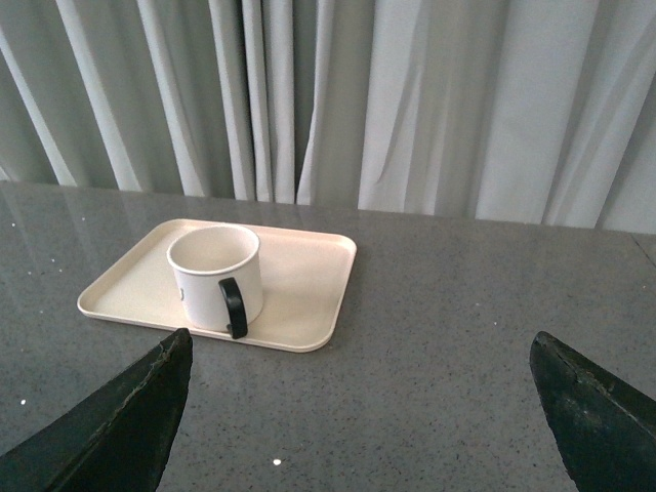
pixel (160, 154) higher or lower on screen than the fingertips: higher
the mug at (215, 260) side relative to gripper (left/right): left
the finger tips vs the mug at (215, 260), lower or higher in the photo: lower
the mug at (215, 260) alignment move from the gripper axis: 14.1 centimetres to the left, then 18.0 centimetres down
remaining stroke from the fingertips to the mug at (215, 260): 33.2 centimetres
